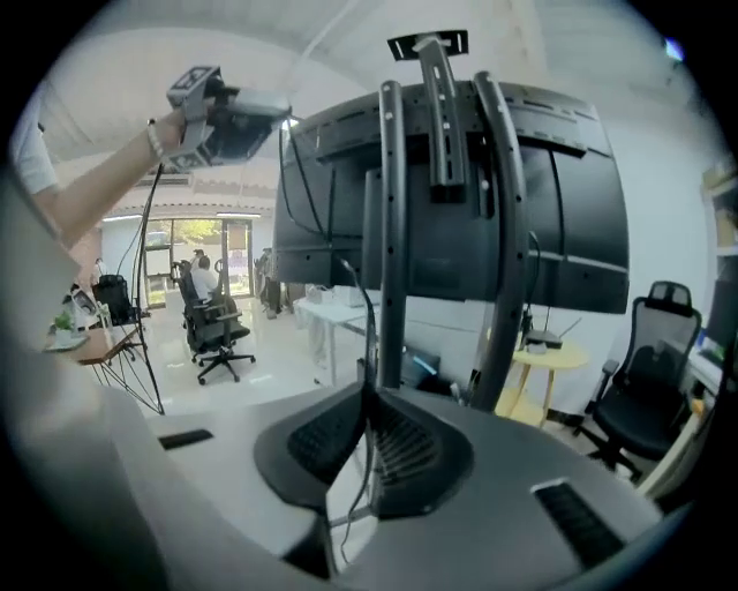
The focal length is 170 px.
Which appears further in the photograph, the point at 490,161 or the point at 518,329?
the point at 490,161

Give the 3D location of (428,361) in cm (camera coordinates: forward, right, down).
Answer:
(107.7, 40.5, 45.7)

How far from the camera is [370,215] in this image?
0.421m

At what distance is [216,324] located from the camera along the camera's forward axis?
1.542m

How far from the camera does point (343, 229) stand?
480mm

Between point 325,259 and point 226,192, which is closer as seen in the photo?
point 325,259

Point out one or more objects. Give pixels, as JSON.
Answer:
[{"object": "small round table", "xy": [551, 360]}, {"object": "cable", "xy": [369, 315]}]

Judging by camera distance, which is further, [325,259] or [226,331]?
[226,331]

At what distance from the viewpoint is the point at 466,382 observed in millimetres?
1065

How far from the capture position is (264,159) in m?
2.098

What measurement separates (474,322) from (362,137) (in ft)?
3.676

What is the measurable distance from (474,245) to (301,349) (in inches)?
93.25

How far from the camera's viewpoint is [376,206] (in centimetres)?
41.0

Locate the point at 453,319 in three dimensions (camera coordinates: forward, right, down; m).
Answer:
(1.084, 0.575, 0.175)

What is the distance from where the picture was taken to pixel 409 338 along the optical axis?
4.191 feet

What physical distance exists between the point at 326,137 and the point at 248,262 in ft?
17.054

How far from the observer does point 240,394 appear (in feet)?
4.063

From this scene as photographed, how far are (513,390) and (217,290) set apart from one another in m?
3.277
